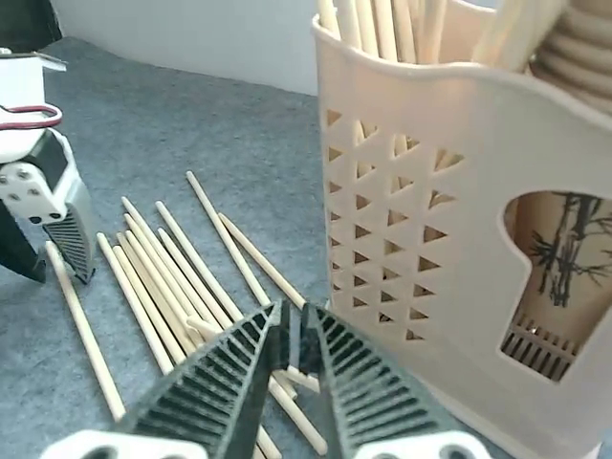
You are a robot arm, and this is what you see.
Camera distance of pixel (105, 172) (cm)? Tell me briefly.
Looks like 36.8 centimeters.
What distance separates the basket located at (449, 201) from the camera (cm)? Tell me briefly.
I'd say 14.3 centimeters.
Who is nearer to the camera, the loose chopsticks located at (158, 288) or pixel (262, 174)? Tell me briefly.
The loose chopsticks located at (158, 288) is in front.
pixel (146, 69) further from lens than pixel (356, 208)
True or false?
True.
